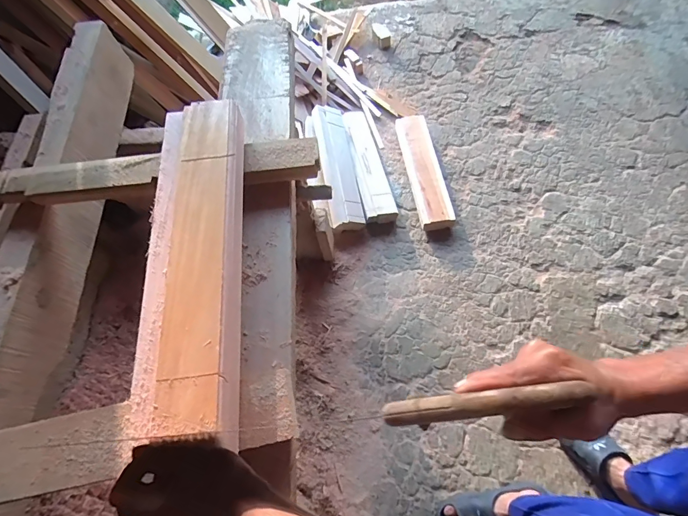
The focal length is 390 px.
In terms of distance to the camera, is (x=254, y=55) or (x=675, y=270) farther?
(x=675, y=270)

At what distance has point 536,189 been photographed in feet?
4.58

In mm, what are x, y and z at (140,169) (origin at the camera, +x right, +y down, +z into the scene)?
(-324, -141, 627)

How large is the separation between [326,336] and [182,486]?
2.811 ft

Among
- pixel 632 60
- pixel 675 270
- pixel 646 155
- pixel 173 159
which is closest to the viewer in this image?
pixel 173 159

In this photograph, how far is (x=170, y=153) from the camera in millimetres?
571

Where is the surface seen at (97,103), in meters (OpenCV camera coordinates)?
(-0.493, -0.308, 0.786)

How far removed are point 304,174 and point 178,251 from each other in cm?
23.0

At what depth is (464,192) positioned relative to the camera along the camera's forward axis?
141.2 cm

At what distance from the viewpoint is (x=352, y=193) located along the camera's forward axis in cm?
133.4

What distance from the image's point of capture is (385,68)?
5.585 feet

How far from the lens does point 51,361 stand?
63.2 centimetres

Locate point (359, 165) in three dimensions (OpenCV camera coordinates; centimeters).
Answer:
(5.6, -33.6, 141.3)

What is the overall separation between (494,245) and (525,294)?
0.631ft

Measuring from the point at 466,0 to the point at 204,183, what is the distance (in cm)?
192.7

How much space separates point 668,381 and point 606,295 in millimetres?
1019

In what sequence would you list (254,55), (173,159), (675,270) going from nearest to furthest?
(173,159), (254,55), (675,270)

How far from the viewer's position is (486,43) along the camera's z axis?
5.658 ft

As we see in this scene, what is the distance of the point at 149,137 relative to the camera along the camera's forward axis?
34.31 inches

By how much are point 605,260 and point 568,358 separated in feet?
3.71

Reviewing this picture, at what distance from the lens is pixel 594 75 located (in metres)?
1.60

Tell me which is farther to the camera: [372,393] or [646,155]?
[646,155]

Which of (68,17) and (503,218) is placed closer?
(68,17)
